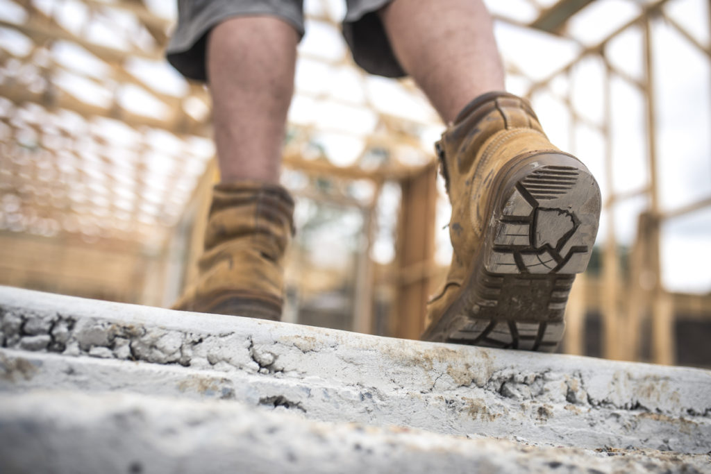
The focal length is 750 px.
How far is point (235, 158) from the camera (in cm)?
90.1
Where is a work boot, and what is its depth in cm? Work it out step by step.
Location: (509, 229)
Edges: (507, 346), (514, 96)
Size in the image = √((514 - 507)² + (346 - 96)²) = 250 px
Physical size ≈ 24.0 cm
Depth = focal length × physical size / size in the image = 750 × 24.0 / 250 = 72.0 cm
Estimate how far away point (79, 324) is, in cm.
61.6
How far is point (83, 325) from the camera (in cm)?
61.6
